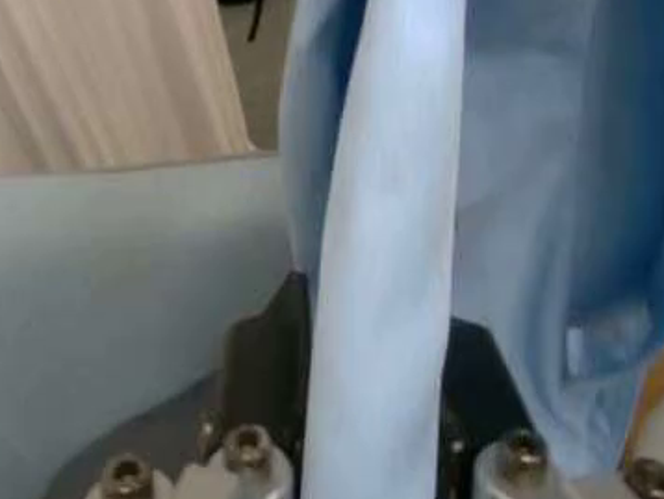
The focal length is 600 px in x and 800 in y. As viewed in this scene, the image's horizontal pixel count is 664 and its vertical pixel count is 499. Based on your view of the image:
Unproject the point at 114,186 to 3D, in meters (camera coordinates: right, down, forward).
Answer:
(-0.226, -0.049, 0.619)

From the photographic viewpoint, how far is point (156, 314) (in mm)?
656

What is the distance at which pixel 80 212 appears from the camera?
60.8 centimetres

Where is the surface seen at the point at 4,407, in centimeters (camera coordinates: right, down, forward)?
(-37.0, 13.3, 64.9)

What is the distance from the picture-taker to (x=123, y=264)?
0.619m

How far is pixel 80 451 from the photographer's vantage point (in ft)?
2.371

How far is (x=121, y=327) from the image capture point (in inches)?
25.74

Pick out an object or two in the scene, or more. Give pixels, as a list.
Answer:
- blue cloth (377,338)

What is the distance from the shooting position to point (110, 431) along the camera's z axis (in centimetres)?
72.3

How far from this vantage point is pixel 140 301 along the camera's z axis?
0.644 m

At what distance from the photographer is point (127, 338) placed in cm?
66.1
